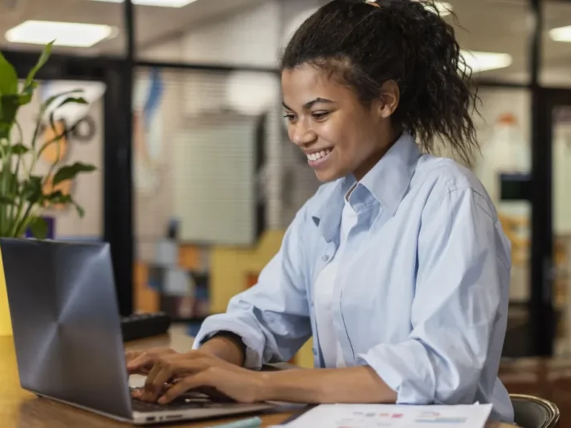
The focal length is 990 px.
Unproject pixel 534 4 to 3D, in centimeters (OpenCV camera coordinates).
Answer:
(145, -122, 574)

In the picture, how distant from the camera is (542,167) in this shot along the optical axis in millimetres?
5831

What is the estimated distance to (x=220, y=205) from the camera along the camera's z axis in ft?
16.9

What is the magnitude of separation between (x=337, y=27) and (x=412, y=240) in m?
0.39

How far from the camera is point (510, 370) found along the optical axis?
2.39m

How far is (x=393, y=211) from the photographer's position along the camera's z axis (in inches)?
59.6

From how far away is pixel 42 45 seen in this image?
15.6 feet

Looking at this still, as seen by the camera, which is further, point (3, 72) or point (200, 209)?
point (200, 209)

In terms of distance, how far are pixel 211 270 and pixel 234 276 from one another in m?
0.12

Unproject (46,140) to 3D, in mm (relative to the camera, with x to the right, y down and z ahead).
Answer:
(-1136, -352, 4761)

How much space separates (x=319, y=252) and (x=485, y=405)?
544 mm

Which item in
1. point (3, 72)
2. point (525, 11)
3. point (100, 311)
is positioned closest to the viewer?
point (100, 311)

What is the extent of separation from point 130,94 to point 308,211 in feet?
10.9

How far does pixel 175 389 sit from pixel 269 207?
3959mm

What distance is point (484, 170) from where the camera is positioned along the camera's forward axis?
572cm

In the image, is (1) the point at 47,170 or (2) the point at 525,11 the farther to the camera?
(2) the point at 525,11

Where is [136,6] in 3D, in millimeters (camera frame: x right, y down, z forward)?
(-734, -1021, 4895)

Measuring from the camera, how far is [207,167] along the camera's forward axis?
5109 mm

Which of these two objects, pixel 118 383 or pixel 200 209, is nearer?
pixel 118 383

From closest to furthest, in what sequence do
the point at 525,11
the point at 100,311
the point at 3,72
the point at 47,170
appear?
the point at 100,311, the point at 3,72, the point at 47,170, the point at 525,11

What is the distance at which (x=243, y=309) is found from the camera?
5.66 ft

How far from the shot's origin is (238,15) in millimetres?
5129

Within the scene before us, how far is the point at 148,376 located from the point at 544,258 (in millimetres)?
4870
